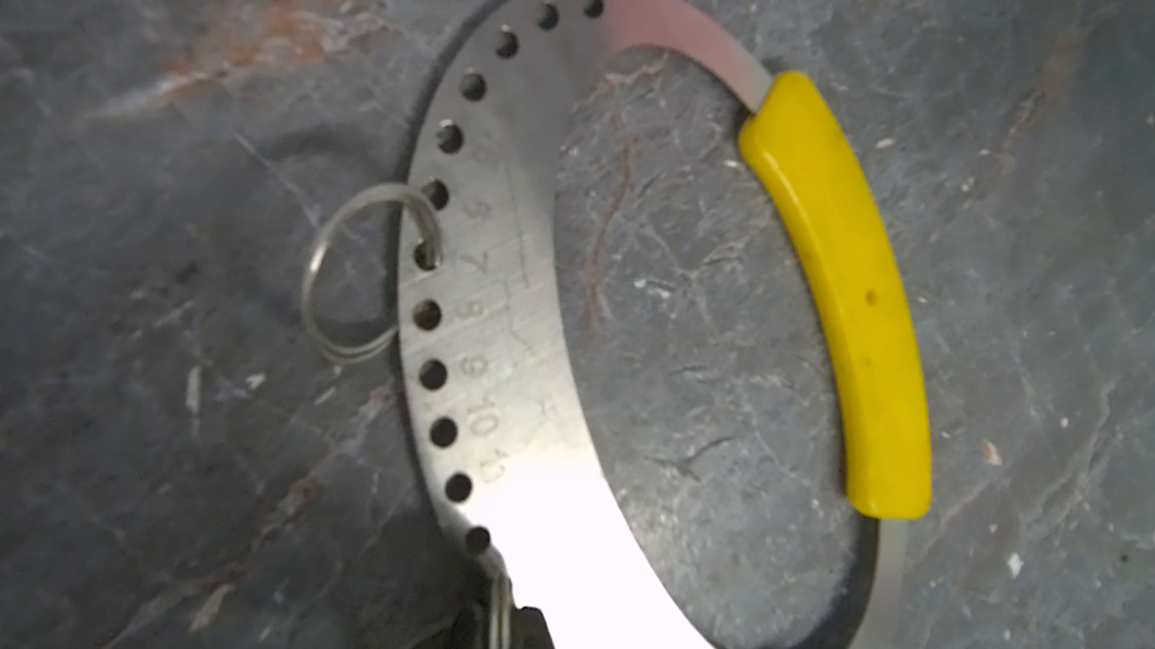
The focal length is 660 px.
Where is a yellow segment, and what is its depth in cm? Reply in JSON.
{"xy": [798, 153], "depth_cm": 11.5}
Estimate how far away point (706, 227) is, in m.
0.114
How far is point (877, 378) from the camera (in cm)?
12.2
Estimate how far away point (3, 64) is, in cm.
7.9
